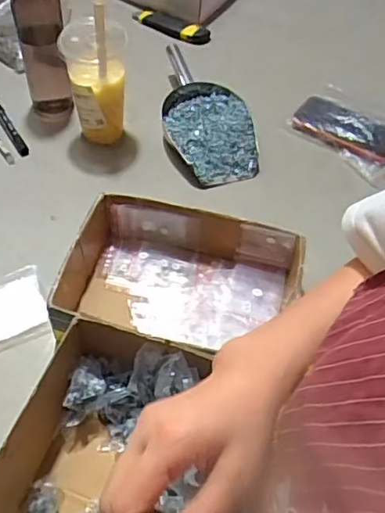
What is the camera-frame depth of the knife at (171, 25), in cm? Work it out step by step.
Edges: (133, 13), (210, 40)
Physical span across the view ≈ 15.1 cm
Span in pixels = √((210 − 133)² + (40 − 13)²) = 82 px
Focal length ≈ 540 px
Depth = focal length × physical span / span in pixels = 540 × 15.1 / 82 = 99.4 cm
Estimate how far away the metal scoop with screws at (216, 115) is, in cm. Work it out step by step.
Edges: (176, 44), (204, 188)
Physical span across the view ≈ 22.3 cm
Span in pixels = √((204 − 176)² + (188 − 44)²) = 147 px
Depth = focal length × physical span / span in pixels = 540 × 22.3 / 147 = 81.9 cm
